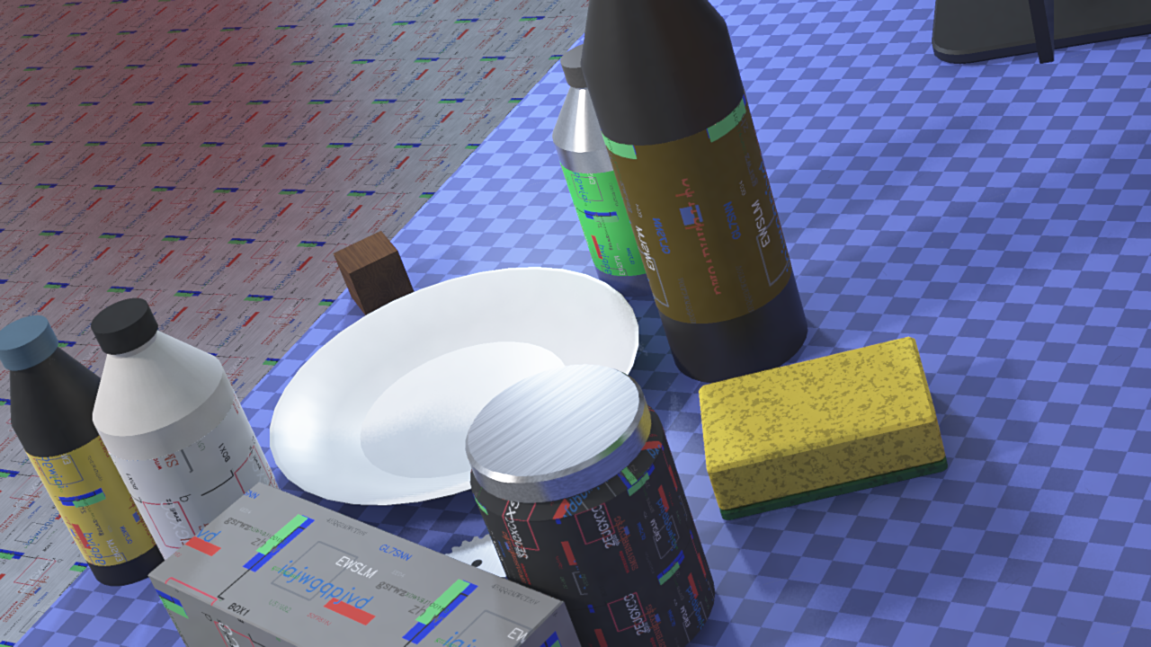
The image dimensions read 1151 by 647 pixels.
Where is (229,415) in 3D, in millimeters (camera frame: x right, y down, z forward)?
(-174, 46, 985)

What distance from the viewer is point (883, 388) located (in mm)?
948

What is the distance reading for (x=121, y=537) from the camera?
1036 mm

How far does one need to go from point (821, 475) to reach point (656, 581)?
0.122 meters

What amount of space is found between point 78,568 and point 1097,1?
1.772 metres

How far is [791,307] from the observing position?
104.3 centimetres

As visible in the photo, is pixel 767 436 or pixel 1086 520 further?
pixel 767 436

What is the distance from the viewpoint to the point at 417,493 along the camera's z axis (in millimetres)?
1013

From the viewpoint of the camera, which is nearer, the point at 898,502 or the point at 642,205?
the point at 898,502

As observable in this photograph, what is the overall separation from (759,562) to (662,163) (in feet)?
0.672

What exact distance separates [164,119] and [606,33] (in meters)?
2.993

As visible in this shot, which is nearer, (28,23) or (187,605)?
(187,605)

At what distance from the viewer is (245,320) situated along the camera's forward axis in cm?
305.6

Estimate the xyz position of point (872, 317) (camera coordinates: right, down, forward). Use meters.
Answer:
(0.161, -0.003, 1.060)

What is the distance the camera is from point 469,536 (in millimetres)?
1001

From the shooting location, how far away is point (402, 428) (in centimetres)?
109.4

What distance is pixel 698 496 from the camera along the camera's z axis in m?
0.975
